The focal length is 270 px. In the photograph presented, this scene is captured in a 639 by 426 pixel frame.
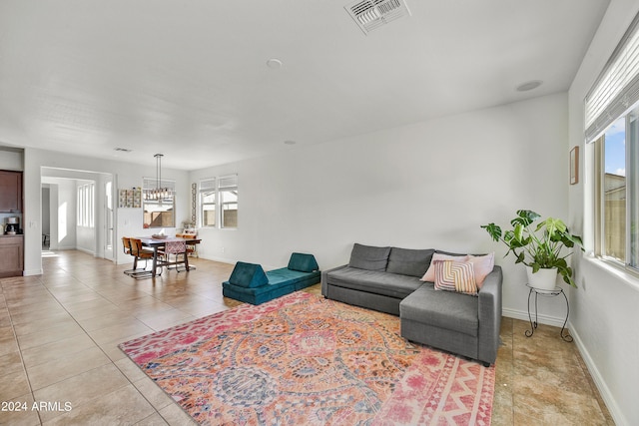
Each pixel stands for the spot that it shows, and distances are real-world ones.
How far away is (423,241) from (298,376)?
108 inches

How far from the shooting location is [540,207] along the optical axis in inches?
130

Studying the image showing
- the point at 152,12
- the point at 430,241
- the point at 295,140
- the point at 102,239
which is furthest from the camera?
the point at 102,239

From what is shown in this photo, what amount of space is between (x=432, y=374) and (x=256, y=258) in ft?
16.6

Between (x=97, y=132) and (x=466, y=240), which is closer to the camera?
(x=466, y=240)

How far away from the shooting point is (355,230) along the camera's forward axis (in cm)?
488

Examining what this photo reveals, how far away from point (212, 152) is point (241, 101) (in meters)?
2.99

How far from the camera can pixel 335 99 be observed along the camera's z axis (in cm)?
339

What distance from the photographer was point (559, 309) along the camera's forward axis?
10.5ft

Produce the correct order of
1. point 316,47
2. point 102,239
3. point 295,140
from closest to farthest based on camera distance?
1. point 316,47
2. point 295,140
3. point 102,239

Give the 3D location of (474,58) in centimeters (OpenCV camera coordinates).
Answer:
(143, -142, 251)

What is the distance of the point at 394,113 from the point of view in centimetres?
383

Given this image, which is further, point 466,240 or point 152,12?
point 466,240

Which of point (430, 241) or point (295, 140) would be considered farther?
point (295, 140)

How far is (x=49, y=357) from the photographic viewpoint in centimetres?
250

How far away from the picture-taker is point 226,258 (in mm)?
7414

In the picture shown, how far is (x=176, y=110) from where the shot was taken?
3.67 metres

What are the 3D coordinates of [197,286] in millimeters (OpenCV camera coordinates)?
(-2212, 1336, 4945)

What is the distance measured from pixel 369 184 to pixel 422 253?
1.46 metres

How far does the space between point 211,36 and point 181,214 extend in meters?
7.21

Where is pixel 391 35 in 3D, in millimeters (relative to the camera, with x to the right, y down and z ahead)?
(576, -1413, 2174)

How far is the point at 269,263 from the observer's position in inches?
250

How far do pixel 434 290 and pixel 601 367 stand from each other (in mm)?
1358
